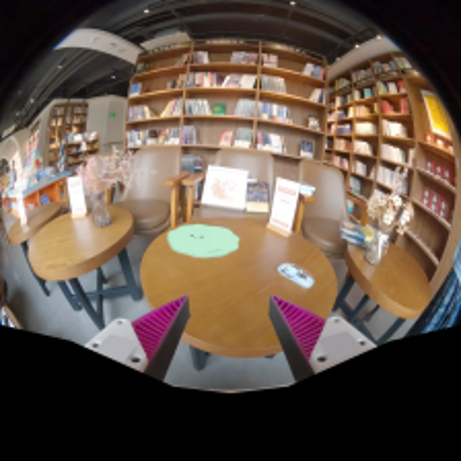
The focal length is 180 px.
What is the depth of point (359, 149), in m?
2.252
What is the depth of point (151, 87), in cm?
170.2
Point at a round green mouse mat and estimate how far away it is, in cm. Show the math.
Pixel: (202, 241)
Opposite edges: (167, 240), (237, 240)
Size in pixels = 237 - 167 = 70 px
Actual size ~ 24.5 cm
Distance = focal length * actual size / size in pixels = 180 * 24.5 / 70 = 63.0 cm
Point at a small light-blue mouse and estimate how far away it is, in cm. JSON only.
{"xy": [297, 274], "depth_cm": 46.9}
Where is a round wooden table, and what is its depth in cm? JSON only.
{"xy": [231, 293], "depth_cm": 41.4}
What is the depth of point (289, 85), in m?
1.702
